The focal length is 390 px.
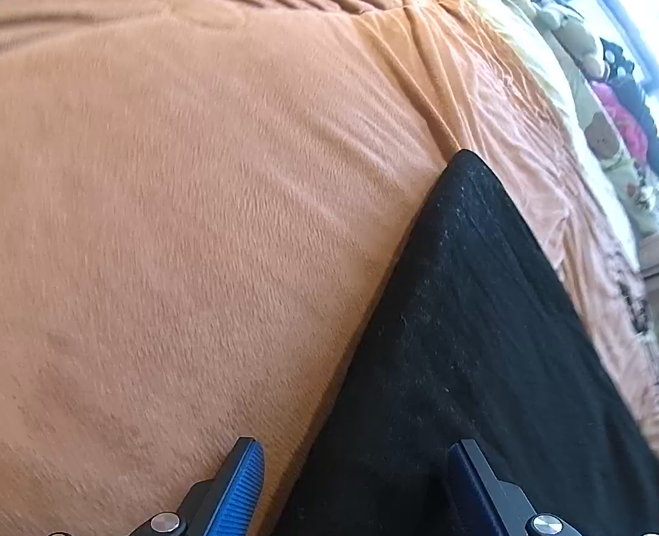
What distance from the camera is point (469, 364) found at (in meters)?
0.165

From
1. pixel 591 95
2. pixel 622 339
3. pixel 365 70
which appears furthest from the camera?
pixel 591 95

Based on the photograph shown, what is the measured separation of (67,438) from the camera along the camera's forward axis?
7.7 cm

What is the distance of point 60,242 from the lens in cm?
9.8

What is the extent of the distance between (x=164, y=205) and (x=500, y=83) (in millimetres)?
694

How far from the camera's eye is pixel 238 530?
7.7 centimetres

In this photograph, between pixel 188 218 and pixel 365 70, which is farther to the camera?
pixel 365 70

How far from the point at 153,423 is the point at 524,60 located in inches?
38.60

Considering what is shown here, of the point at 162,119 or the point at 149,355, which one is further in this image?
the point at 162,119

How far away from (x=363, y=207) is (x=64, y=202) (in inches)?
5.53

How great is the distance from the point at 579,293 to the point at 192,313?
472 millimetres

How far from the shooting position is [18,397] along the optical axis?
73 mm

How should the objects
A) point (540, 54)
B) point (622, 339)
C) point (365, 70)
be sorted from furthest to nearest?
point (540, 54) → point (622, 339) → point (365, 70)

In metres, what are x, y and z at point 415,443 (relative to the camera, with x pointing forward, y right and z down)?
(0.124, 0.030, 0.060)

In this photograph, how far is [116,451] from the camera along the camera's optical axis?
83 mm

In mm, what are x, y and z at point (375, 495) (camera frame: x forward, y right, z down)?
(105, 14, 69)

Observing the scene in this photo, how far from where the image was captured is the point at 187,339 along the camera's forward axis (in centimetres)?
11.2

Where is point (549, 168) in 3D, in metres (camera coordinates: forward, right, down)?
(0.525, 0.330, -0.166)

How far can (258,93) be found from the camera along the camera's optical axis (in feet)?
0.628

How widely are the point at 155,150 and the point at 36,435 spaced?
10.7cm

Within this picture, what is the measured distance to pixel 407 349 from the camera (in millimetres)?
143

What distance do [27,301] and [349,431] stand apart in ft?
0.341

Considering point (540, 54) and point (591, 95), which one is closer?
point (540, 54)
